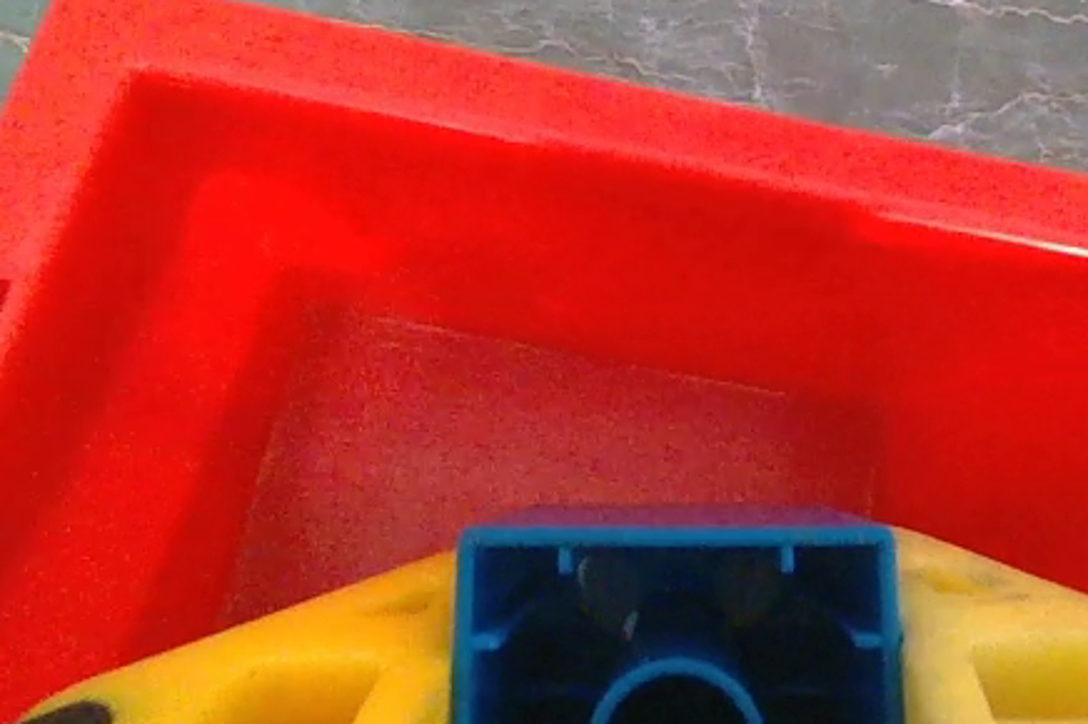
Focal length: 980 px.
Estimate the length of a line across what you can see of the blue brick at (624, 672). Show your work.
Actual size: about 3.2 cm
Edges: (452, 672), (902, 672)
Apparent size = 902 - 452 = 450 px
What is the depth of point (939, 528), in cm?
13.7
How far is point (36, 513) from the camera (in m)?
0.088
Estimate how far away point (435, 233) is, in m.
0.121
